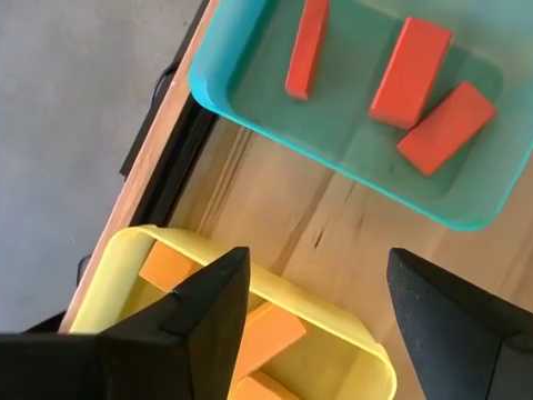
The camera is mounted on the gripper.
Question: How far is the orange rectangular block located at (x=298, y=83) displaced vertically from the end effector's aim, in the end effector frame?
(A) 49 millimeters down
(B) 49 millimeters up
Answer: (B)

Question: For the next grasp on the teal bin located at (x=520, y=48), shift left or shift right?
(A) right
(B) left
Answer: (A)

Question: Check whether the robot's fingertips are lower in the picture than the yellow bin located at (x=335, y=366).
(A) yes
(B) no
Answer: (B)

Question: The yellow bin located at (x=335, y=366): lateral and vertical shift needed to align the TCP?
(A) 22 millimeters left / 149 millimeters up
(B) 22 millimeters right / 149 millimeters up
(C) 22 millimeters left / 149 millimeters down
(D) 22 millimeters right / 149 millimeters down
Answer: (D)

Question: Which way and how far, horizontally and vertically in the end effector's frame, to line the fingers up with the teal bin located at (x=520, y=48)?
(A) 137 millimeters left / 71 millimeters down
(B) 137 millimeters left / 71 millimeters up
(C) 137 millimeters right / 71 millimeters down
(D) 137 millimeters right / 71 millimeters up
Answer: (D)

